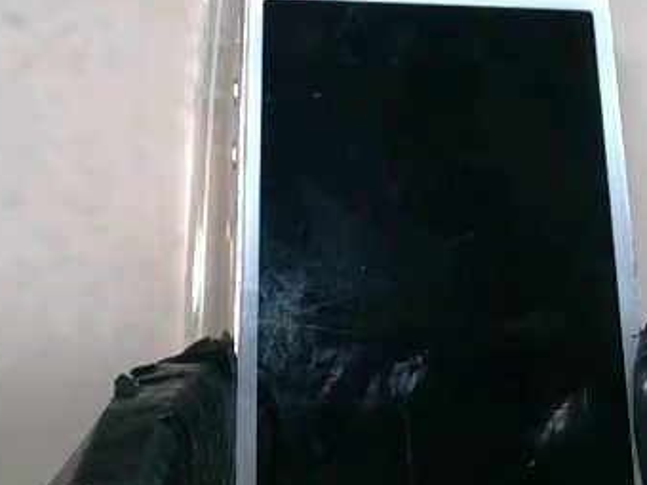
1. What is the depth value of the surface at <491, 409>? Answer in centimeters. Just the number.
9.5
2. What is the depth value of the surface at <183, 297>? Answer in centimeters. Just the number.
11.8
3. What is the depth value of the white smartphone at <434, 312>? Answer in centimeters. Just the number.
9.9
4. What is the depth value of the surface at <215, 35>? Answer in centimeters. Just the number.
13.0
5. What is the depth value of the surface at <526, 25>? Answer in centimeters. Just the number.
11.4
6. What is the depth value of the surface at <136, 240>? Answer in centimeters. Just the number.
11.9
